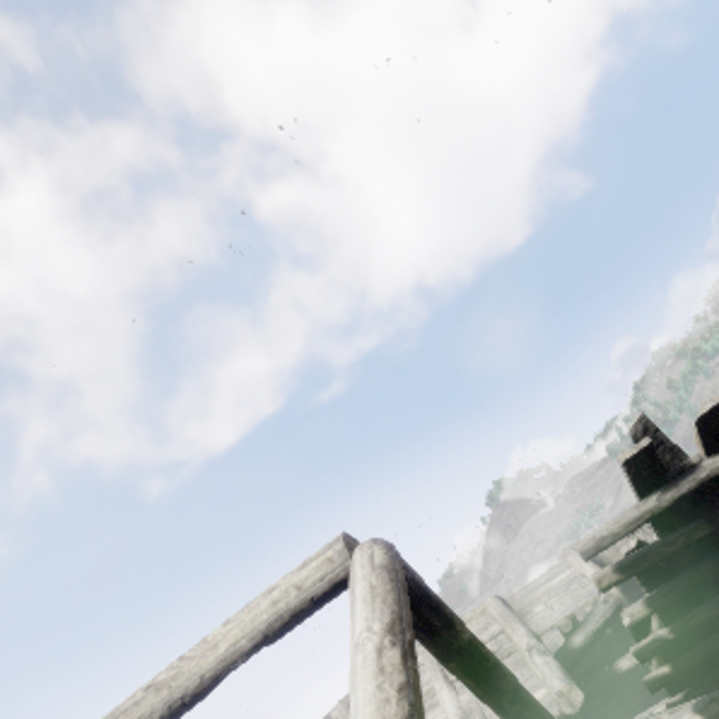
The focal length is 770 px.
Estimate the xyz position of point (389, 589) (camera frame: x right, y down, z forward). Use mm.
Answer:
(277, 1868, 6108)

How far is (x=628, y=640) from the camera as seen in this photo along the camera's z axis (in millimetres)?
18685

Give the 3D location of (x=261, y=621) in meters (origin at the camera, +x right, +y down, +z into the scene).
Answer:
(-0.81, 2.40, 7.13)

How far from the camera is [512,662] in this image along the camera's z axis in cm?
1654

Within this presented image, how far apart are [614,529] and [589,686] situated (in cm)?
1117

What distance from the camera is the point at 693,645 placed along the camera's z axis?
8.84m

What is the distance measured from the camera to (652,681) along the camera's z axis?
29.0 feet

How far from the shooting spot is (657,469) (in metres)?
7.27

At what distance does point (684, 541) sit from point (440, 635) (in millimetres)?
2772

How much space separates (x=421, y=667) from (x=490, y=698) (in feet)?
38.2

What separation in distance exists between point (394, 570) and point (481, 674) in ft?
7.80

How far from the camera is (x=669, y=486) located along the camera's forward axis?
733 cm

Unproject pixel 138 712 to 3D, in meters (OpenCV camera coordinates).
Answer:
(-1.92, 3.27, 7.38)

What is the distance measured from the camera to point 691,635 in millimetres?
8732

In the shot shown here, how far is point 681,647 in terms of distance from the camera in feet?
28.9

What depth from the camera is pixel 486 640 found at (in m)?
18.1

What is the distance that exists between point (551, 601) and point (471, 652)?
448 inches

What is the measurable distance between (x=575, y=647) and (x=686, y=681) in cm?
801
